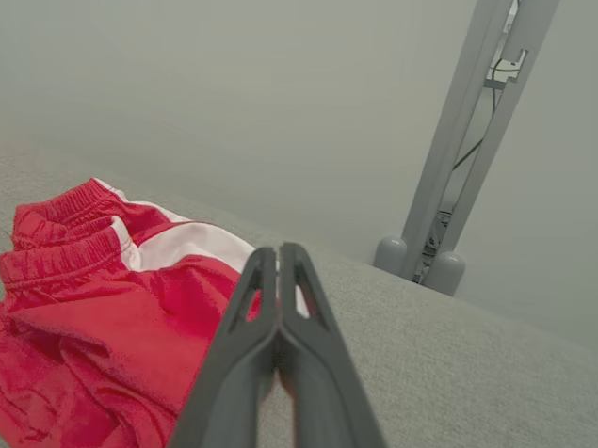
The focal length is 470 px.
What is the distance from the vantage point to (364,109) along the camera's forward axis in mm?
567

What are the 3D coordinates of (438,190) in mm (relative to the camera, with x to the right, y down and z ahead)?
(173, -43, 592)

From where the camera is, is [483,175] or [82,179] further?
[483,175]

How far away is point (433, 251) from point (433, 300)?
29.6 centimetres

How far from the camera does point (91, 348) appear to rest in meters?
0.194

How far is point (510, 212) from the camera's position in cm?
57.3

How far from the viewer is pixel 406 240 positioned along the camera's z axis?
633mm

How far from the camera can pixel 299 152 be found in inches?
24.51

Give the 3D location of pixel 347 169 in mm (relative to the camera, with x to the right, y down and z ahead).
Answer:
(64, -72, 611)

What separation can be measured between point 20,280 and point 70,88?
23.33 inches

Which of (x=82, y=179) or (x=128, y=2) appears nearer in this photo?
(x=82, y=179)

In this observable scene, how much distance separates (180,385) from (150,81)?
56.3 centimetres

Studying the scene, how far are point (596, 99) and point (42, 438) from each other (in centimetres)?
55.2

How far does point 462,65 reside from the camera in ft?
1.679

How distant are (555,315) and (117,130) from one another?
666 mm

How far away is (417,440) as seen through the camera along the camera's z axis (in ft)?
0.768

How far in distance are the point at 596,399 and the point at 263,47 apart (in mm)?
483

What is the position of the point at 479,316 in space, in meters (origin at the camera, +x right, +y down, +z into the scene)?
(0.129, 0.066, 0.349)

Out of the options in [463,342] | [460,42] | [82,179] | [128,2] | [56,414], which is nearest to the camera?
[56,414]

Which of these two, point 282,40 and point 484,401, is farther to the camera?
point 282,40

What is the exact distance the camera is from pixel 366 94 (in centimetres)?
55.7

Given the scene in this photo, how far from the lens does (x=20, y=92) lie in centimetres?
74.2

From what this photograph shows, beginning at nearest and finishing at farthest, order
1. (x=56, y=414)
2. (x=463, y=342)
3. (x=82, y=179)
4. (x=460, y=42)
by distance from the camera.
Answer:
(x=56, y=414)
(x=463, y=342)
(x=82, y=179)
(x=460, y=42)
